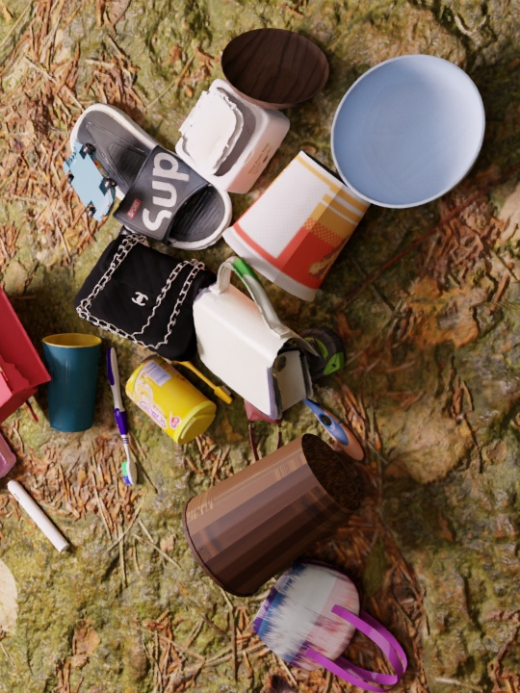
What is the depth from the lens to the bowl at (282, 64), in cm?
97.6
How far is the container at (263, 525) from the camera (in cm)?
100.7
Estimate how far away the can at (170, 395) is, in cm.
110.0
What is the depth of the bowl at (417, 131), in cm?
89.8
